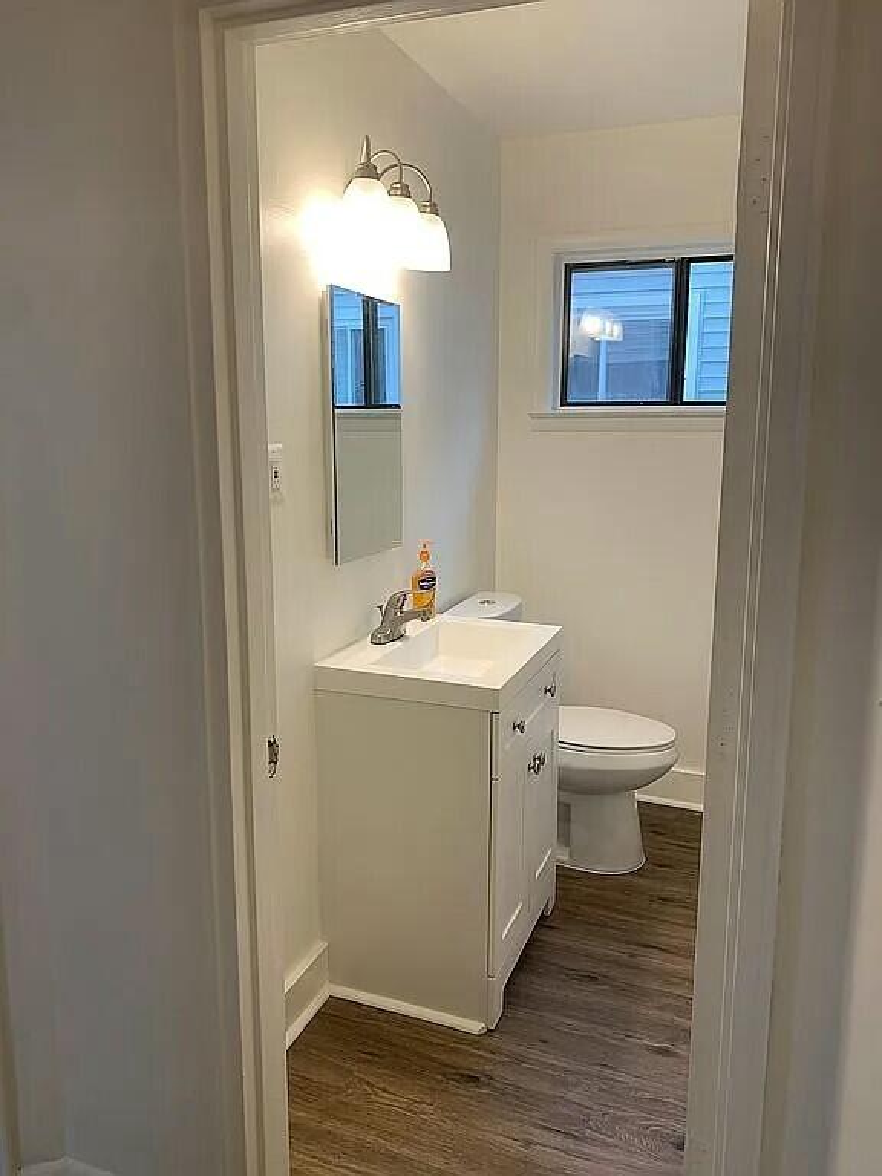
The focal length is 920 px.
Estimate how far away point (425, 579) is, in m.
2.736
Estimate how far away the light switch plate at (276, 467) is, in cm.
202.7
